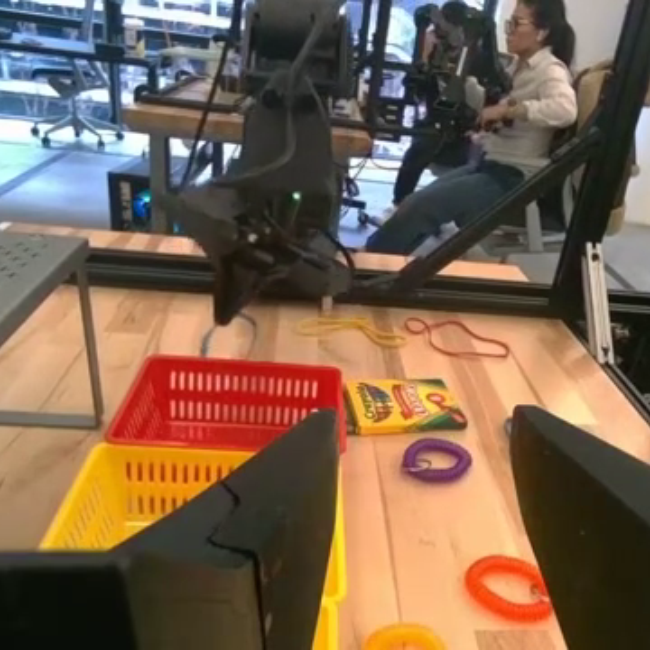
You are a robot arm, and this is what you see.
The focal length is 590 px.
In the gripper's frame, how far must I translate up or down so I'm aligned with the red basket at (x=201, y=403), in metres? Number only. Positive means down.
0.162

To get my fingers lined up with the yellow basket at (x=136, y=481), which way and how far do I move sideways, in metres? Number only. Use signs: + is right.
-0.165

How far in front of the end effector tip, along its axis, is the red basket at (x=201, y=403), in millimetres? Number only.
328

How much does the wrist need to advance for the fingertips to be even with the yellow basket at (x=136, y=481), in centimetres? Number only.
21.8

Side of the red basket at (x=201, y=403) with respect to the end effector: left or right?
left

